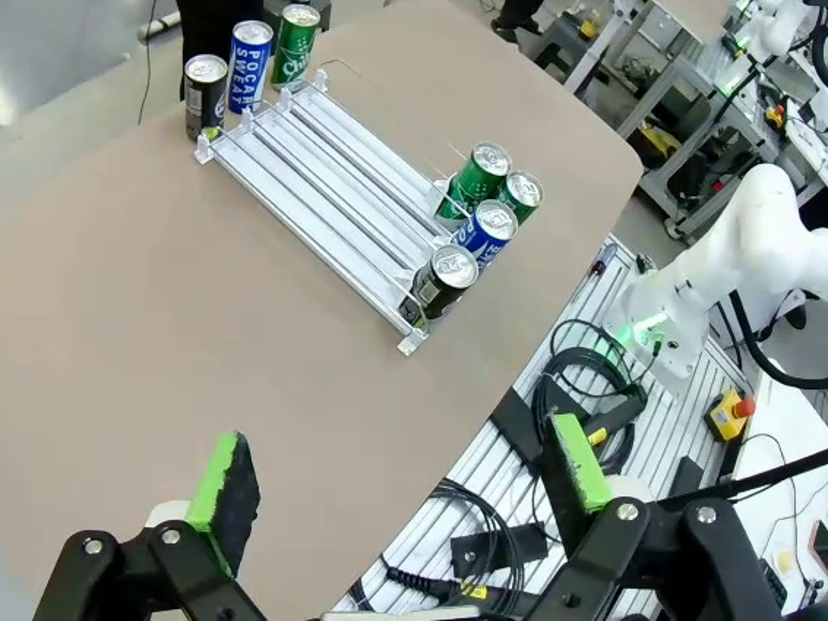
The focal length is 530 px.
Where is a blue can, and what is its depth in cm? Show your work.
Pixel: (492, 224)
Opposite edges: (471, 217), (503, 245)
Apparent size = √((503 - 471)² + (245 - 217)²) = 43 px
Real size ≈ 4.6 cm
Depth = focal length × real size / apparent size = 530 × 4.6 / 43 = 56.7 cm
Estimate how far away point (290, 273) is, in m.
0.630
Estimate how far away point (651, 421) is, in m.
0.841
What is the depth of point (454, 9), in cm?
102.2
